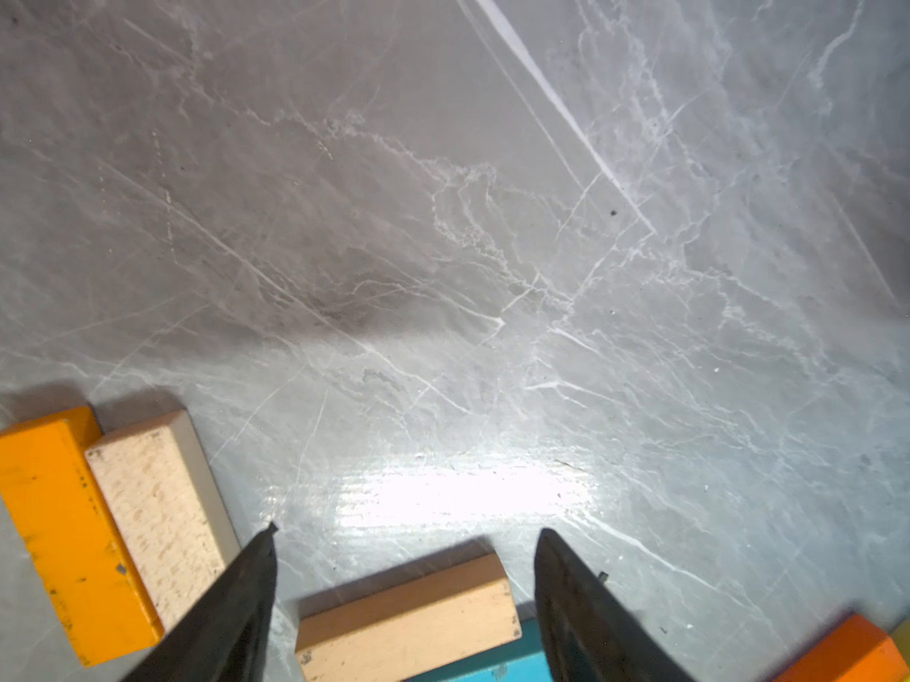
Please tell me how far I should go up or down in the tool frame to center on the tan block located at (406, 613). Use metres. A rough figure will do. Answer: down 0.07
what is distance of the tan block located at (406, 613) to the camera
Use metres. A rough figure will do. Answer: 0.15
